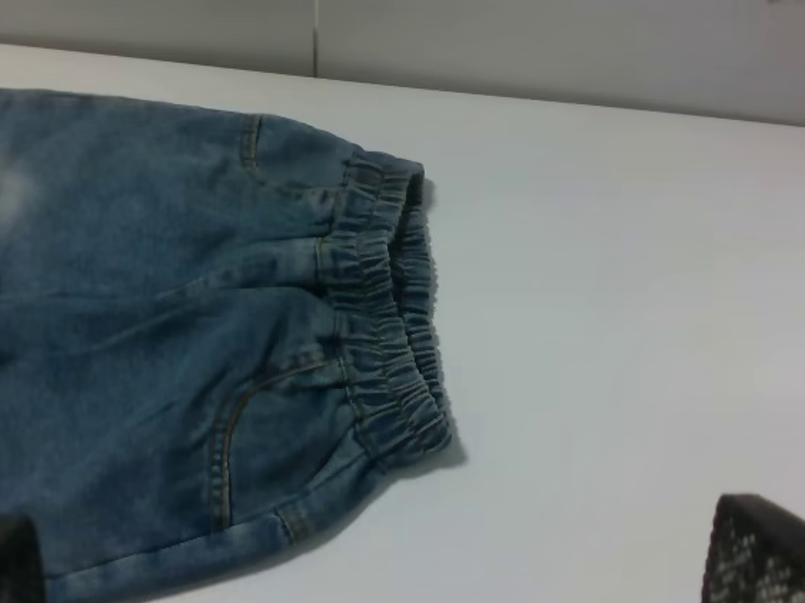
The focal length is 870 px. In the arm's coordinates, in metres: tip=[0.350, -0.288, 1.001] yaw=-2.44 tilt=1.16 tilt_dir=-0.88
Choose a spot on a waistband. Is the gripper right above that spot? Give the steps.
Waistband: at (392, 329)
Spot straight below the gripper: below the picture
Error right in the picture ≈ 0.041 m
Error up in the picture ≈ 0.275 m
Picture right, in the arm's axes = (cos(yaw), sin(yaw)) = (cos(-2.44), sin(-2.44)) = (-0.764, -0.645)
Picture up, in the arm's axes = (-sin(yaw), cos(yaw)) = (0.645, -0.764)
Move = error right × picture right + error up × picture up = 0.041 × (-0.764, -0.645) + 0.275 × (0.645, -0.764) = (0.146, -0.237) m
New position = tip + move = (0.350, -0.288) + (0.146, -0.237) = (0.496, -0.525) m
Length of the move = √(0.146² + (-0.237)²) = 0.278 m
Lined up (within 0.02 m)? 0.278 ≥ 0.02, so no
